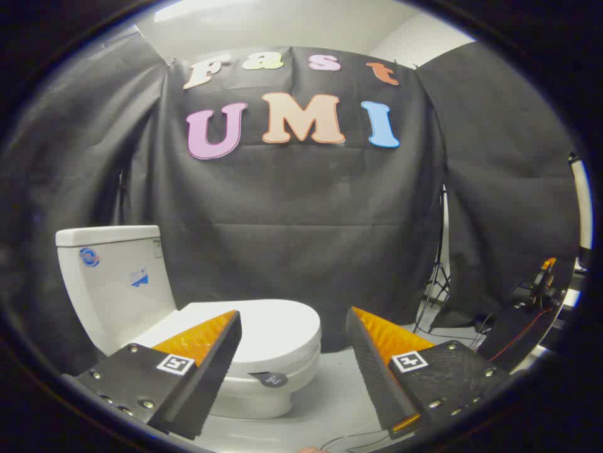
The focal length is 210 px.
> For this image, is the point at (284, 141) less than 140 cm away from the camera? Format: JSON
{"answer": true}
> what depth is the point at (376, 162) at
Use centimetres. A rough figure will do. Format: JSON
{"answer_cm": 81}
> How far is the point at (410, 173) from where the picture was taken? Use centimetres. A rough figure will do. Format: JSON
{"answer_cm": 79}
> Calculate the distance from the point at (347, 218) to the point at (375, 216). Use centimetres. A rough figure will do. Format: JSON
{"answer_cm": 12}
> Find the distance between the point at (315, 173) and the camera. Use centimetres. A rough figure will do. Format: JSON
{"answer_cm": 80}
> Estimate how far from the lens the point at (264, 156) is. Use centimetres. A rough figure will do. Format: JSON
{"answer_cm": 79}
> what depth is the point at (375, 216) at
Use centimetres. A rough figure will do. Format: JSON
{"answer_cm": 80}
